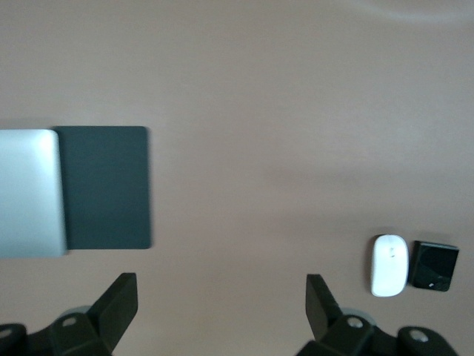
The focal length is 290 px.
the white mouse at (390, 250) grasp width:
0.060 metres.
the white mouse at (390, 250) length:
0.108 metres.
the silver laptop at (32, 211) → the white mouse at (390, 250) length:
0.603 metres.
